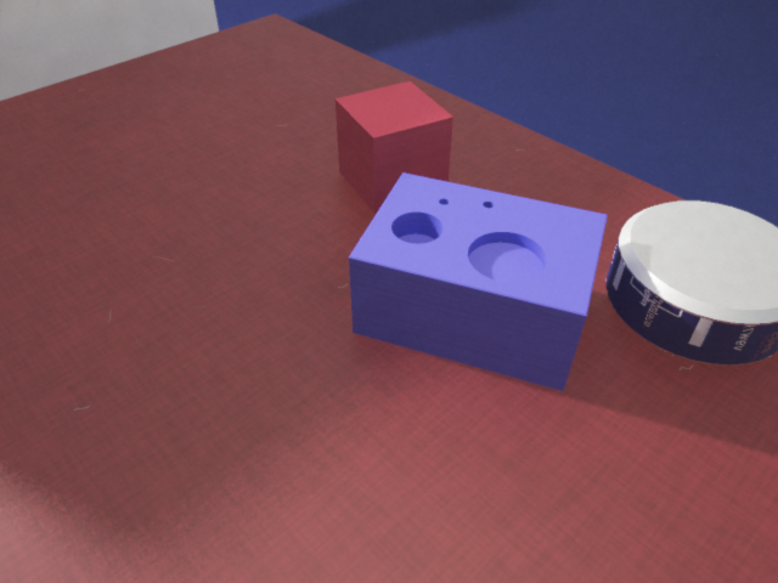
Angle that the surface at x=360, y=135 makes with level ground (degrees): 89
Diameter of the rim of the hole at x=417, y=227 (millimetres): 23
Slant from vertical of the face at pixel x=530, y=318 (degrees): 0
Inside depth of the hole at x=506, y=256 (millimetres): 6
